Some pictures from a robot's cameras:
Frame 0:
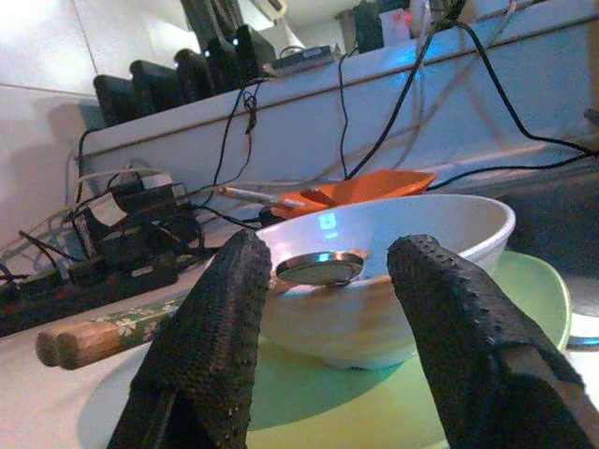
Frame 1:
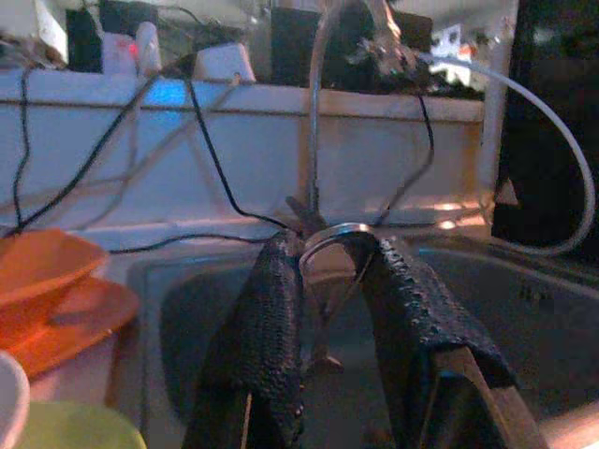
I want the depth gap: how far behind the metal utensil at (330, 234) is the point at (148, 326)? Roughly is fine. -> About 23cm
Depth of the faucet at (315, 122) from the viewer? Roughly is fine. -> About 54cm
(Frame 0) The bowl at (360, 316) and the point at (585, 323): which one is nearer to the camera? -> The bowl at (360, 316)
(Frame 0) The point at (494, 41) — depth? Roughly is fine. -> About 53cm
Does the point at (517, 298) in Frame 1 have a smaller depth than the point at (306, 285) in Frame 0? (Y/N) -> N
